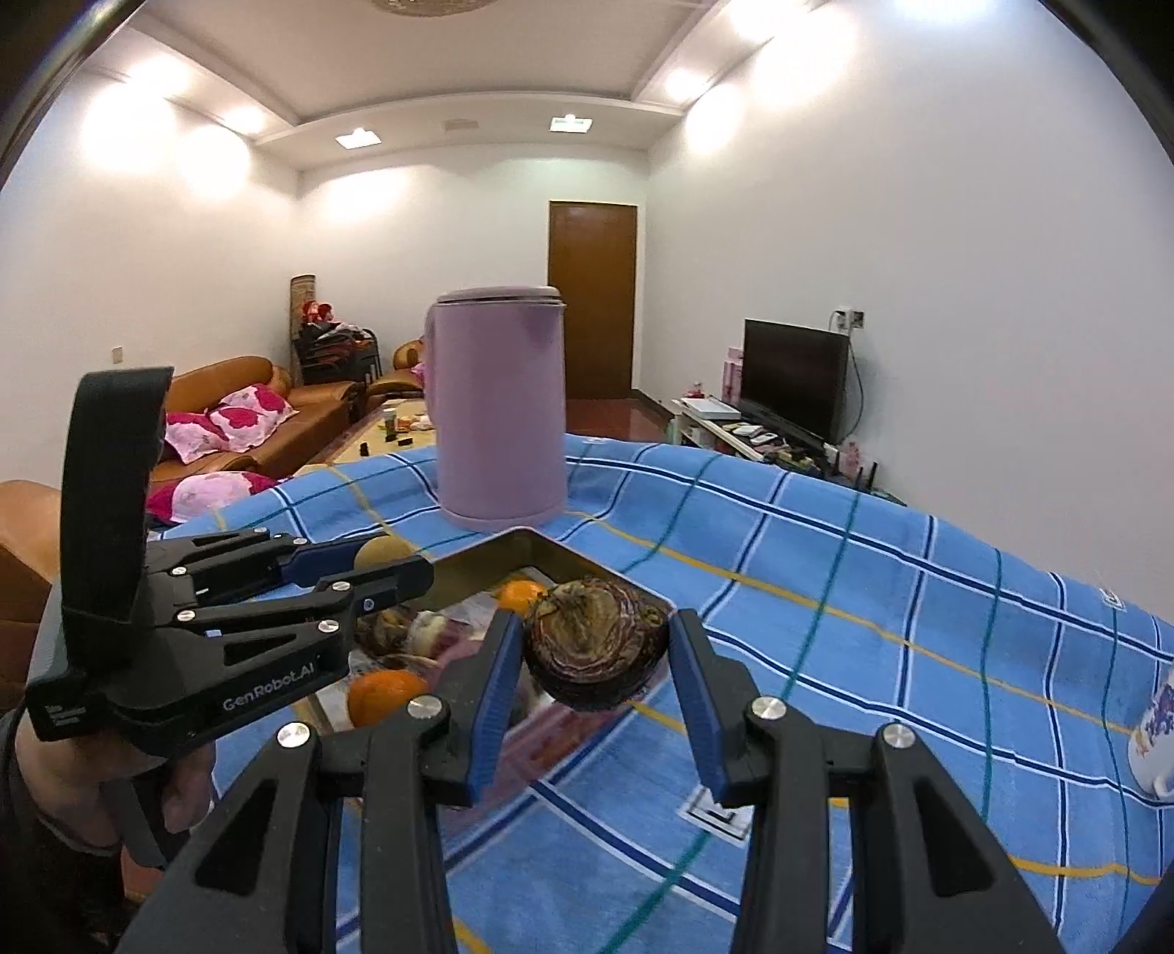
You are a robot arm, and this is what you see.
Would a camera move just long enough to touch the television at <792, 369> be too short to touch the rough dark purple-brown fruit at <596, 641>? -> No.
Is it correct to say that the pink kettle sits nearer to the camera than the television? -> Yes.
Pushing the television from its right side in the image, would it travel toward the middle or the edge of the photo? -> The middle.
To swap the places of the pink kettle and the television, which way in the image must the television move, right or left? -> Left.
